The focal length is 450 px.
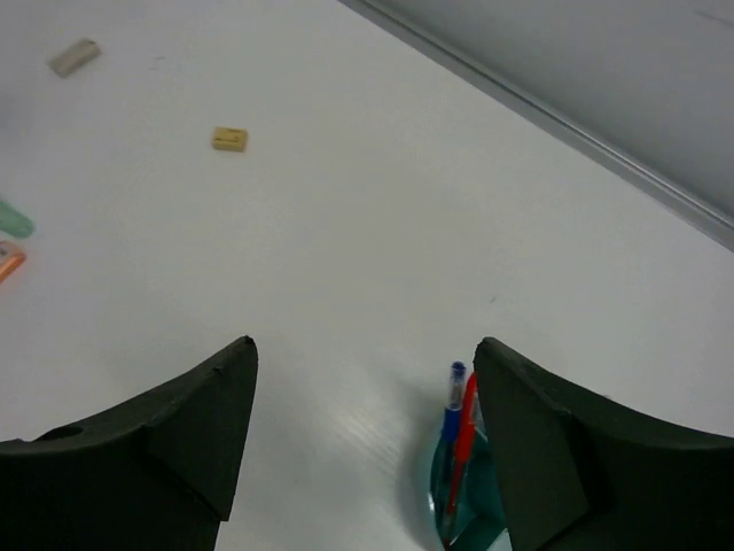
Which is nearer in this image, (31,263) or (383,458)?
(383,458)

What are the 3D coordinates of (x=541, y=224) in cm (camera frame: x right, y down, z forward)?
(17.7, -6.0, 47.9)

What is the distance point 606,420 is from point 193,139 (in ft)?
1.67

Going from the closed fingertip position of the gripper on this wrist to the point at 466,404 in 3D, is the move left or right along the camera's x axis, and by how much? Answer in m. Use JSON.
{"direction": "right", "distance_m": 0.062}

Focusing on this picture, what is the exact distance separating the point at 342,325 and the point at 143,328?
18.4cm

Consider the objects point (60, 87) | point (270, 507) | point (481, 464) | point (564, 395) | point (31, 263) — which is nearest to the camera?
point (564, 395)

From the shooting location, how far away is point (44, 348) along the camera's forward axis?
1.325 ft

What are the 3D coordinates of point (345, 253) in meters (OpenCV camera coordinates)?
(-0.030, -0.028, 0.454)

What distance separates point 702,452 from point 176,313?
1.428 feet

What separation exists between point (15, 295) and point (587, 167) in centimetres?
60.4

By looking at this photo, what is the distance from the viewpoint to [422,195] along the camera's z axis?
1.585 ft

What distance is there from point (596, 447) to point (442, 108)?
0.51 m

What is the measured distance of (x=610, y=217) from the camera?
0.49m

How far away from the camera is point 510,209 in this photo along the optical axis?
0.48m

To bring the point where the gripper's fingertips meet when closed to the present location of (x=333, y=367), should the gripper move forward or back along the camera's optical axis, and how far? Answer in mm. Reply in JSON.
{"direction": "forward", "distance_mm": 264}

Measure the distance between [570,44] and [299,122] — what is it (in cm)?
31.6

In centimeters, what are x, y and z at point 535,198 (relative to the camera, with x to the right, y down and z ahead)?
(17.4, -9.0, 49.1)

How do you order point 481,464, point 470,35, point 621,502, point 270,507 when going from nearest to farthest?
point 621,502 < point 481,464 < point 270,507 < point 470,35

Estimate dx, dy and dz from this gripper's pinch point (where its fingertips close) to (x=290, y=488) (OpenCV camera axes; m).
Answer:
(-0.068, 0.152, 0.227)

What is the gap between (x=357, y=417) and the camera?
0.40 m

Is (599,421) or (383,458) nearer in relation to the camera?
(599,421)

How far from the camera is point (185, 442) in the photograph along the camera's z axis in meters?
0.09

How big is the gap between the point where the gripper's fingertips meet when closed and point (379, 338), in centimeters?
27.9

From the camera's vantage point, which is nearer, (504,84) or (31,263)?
(31,263)

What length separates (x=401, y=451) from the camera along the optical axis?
0.39 metres

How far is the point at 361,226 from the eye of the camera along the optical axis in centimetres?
46.6

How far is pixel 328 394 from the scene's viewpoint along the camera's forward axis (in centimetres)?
40.4
